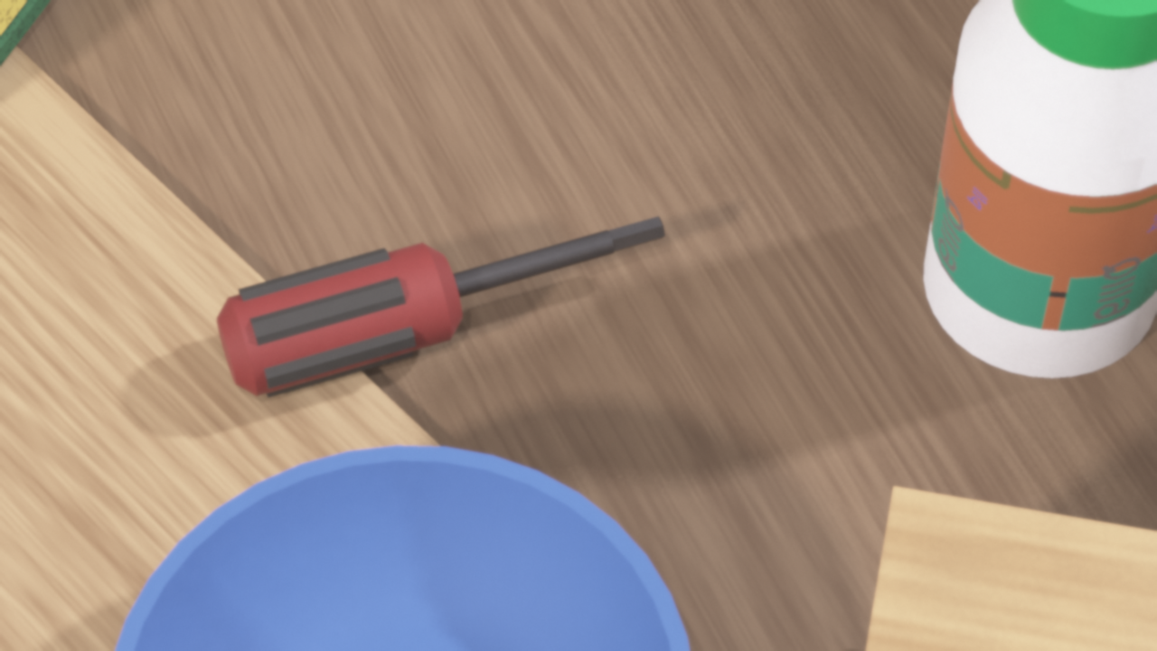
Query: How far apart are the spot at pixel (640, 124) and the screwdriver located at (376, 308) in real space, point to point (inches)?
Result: Roughly 3.1 inches in a straight line.
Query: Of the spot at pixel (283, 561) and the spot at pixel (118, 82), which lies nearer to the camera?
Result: I'd say the spot at pixel (283, 561).
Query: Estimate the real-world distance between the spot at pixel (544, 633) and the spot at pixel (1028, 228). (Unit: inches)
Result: Around 4.2 inches, point to point.
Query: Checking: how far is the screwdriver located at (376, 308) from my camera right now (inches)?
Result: It's about 19.6 inches away.
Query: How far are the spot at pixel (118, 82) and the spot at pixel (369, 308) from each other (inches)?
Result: 3.5 inches or so.
